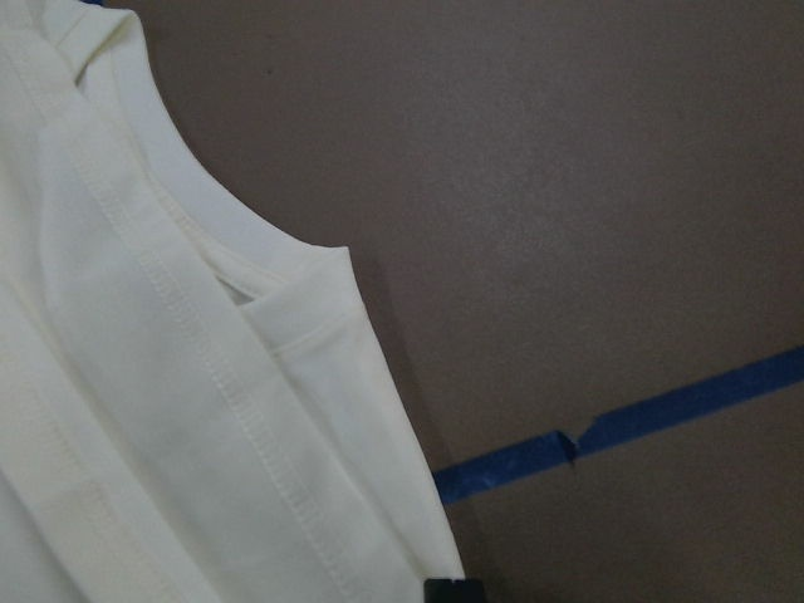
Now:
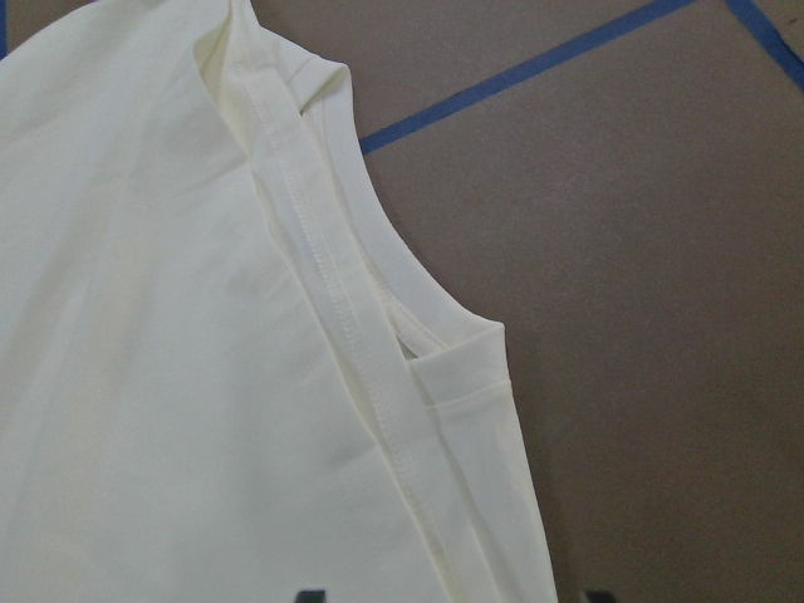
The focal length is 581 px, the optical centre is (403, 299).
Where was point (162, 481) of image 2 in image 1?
out of view
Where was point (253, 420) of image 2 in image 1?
out of view
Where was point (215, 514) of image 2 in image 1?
out of view
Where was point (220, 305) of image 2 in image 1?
out of view
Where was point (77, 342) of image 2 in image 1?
out of view
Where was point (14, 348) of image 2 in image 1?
out of view
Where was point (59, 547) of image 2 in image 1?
out of view
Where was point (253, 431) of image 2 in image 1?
out of view
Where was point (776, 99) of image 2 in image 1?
out of view
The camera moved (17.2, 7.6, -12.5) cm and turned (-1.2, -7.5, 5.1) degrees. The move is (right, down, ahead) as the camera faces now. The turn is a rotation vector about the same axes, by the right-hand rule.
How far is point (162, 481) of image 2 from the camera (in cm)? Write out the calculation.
In image 1: out of view, so can't triangulate
Depth by eye ≈ 24.5 cm
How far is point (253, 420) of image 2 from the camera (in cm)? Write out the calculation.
In image 1: out of view, so can't triangulate
Depth by eye ≈ 24.4 cm
